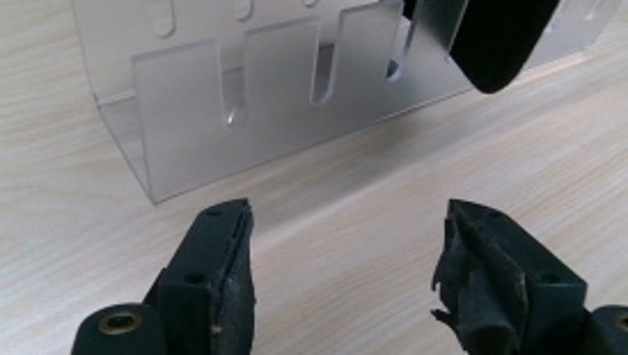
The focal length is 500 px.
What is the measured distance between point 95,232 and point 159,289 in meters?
0.128

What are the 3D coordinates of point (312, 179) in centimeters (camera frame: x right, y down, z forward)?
(-0.1, 0.1, 22.2)

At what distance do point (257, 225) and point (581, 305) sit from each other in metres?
0.142

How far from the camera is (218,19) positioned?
229 mm

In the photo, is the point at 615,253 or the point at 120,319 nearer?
the point at 120,319

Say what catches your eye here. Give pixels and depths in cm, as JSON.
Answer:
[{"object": "rack", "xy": [200, 88], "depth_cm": 16.5}]

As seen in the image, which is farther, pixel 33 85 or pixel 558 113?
pixel 558 113

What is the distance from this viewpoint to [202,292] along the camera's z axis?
0.237ft

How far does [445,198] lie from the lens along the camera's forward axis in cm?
22.7

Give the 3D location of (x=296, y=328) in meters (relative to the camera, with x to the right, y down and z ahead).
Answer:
(-0.006, 0.054, 0.173)

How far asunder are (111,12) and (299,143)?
0.300 ft

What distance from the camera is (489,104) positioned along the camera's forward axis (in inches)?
11.06

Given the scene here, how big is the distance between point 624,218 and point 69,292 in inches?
9.59

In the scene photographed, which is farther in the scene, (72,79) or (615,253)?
(72,79)

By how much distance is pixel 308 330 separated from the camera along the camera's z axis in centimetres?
17.2

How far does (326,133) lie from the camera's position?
0.760 ft

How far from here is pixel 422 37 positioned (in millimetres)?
219

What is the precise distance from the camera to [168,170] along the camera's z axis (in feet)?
0.608
